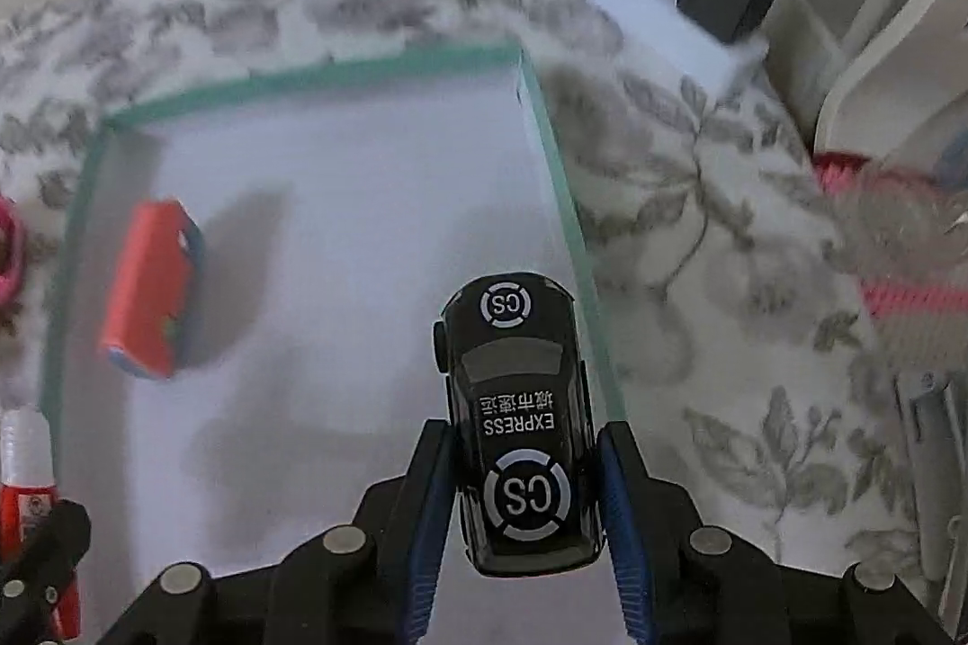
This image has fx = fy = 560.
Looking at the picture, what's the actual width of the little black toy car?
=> About 0.029 m.
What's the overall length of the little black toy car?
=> About 0.068 m.
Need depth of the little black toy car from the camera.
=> About 0.110 m.
